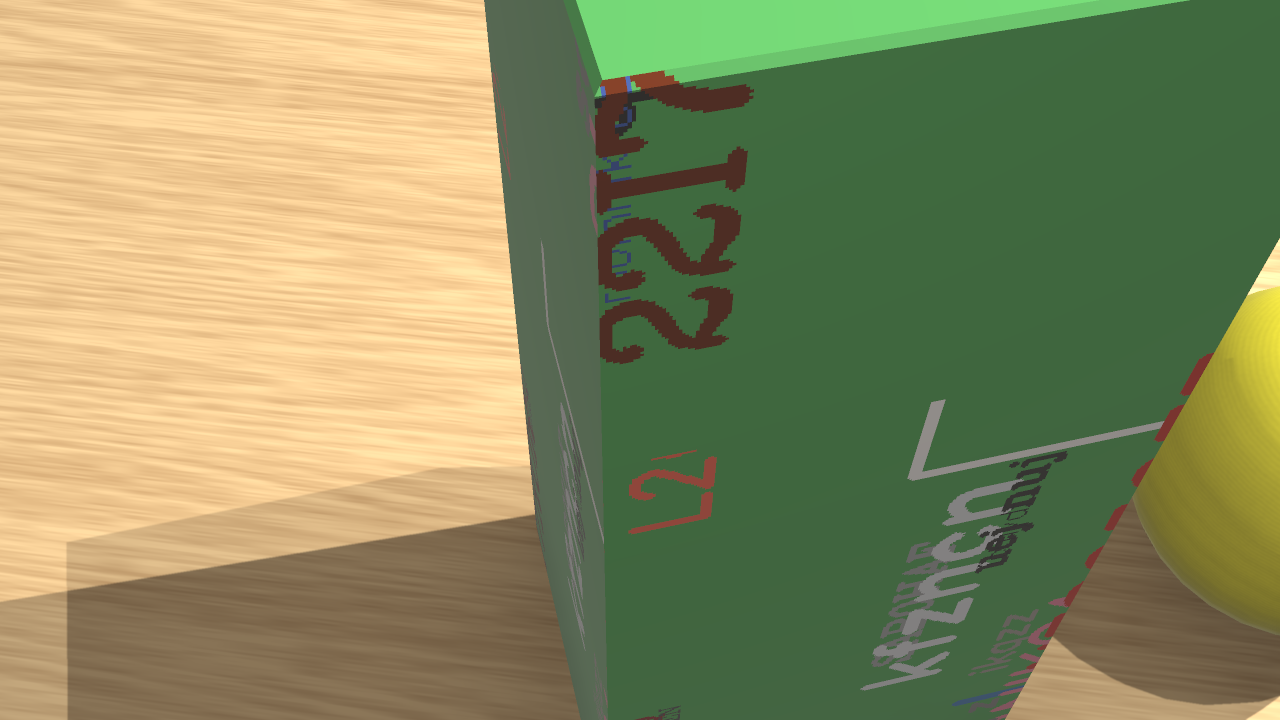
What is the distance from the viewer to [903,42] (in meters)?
0.109

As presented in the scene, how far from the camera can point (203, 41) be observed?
0.380m

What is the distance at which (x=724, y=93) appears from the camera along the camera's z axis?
109 millimetres

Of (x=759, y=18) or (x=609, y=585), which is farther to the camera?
(x=609, y=585)

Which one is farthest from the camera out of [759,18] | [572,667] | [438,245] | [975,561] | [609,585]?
[438,245]

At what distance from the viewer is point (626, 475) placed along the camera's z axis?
151mm

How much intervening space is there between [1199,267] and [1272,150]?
0.055ft

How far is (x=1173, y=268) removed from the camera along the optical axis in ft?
0.474

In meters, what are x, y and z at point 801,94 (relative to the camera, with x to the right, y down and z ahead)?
(0.013, -0.021, 0.111)

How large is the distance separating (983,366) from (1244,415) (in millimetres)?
114

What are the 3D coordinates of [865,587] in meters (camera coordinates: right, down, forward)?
(0.030, 0.030, 0.189)

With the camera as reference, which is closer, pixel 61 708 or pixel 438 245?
pixel 61 708

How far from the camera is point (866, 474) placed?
164 mm

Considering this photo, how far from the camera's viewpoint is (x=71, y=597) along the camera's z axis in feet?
0.928

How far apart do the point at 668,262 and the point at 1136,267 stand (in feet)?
0.168

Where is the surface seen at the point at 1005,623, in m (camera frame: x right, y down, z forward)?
(0.055, 0.040, 0.212)

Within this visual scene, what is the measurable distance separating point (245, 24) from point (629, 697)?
10.01 inches

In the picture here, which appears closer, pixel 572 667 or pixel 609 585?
pixel 609 585

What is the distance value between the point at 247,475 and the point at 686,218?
20.4cm

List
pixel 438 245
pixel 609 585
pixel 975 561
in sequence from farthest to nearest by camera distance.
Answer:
1. pixel 438 245
2. pixel 975 561
3. pixel 609 585

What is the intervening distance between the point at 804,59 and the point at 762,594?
0.302 feet

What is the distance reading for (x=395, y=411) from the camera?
31.0cm

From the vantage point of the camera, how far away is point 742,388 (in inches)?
5.62
